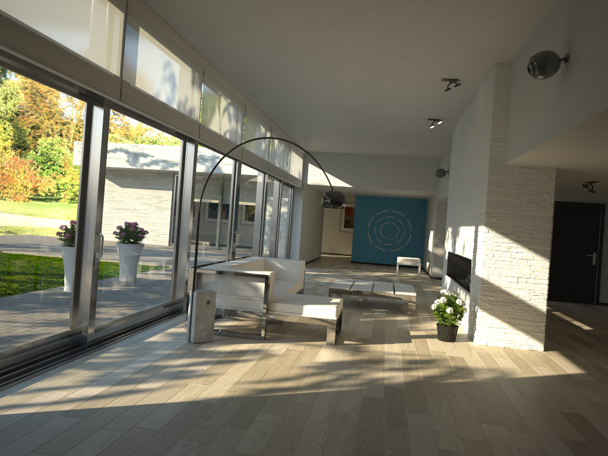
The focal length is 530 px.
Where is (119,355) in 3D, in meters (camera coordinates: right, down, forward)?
(-1.49, 1.09, 4.26)

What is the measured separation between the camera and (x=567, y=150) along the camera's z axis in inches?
176

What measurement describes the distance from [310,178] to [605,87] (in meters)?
10.9

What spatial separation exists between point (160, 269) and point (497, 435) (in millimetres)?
3936

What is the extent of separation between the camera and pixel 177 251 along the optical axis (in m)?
6.28

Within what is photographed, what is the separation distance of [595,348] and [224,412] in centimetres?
465

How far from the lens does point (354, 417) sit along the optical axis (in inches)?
128

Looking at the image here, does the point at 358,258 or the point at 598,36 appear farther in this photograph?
the point at 358,258

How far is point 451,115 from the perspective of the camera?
8369 millimetres

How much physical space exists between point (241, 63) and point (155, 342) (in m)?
3.44

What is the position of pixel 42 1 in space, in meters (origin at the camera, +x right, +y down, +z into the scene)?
(-1.69, -1.42, 3.41)

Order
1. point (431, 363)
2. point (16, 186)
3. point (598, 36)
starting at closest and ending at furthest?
point (598, 36), point (16, 186), point (431, 363)

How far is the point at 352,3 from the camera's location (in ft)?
14.5

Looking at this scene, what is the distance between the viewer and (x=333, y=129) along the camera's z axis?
10.3 m

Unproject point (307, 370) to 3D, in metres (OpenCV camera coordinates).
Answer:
(0.03, 1.20, 4.22)

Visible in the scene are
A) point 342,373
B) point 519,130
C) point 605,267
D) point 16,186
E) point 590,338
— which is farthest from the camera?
point 605,267

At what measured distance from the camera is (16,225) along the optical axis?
12.1ft

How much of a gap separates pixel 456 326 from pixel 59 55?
464 centimetres

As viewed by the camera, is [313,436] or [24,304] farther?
[24,304]

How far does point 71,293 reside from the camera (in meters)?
4.37

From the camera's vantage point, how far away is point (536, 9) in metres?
4.29

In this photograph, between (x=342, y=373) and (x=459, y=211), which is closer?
(x=342, y=373)

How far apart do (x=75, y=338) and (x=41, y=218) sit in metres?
1.10
